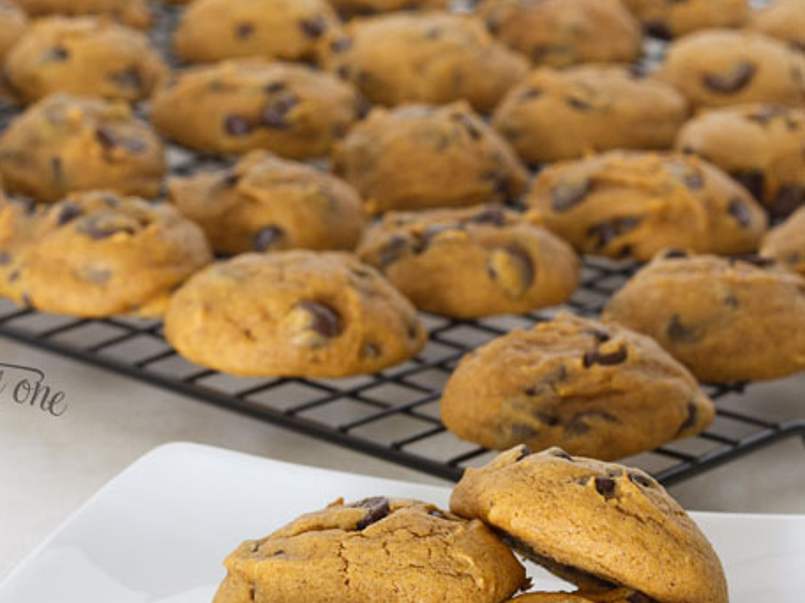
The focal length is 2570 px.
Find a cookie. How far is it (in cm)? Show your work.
Pixel: (364, 575)
Edges: (212, 600), (516, 561)
Apparent span = √((516 - 212)² + (600 - 561)²) = 306 px
True span ≈ 6.0 cm
Depth = focal length × true span / apparent span = 2570 × 6.0 / 306 = 50.4 cm
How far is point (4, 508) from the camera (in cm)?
63.7
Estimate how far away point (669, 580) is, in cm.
49.9
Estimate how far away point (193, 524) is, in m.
0.562
